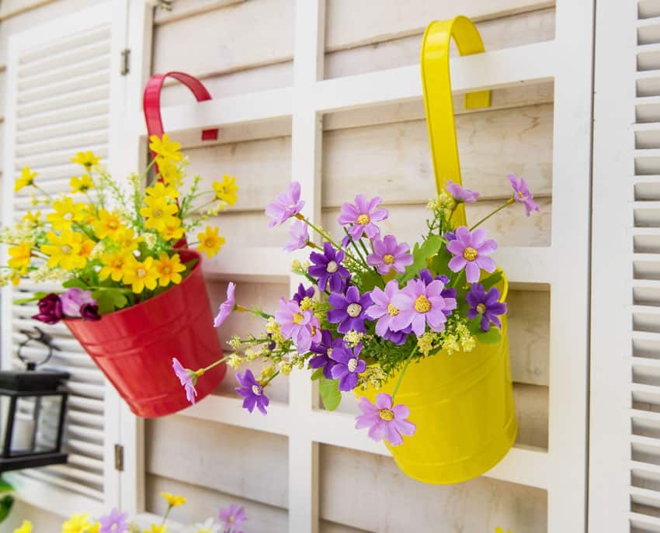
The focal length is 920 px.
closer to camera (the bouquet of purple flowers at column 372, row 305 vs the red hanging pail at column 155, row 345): The bouquet of purple flowers
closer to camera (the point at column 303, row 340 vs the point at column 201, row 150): The point at column 303, row 340
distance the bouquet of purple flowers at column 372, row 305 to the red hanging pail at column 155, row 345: 239 mm
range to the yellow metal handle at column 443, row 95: 617 mm
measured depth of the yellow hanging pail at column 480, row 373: 589 mm
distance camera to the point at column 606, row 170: 622 mm
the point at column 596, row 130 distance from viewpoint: 626 mm
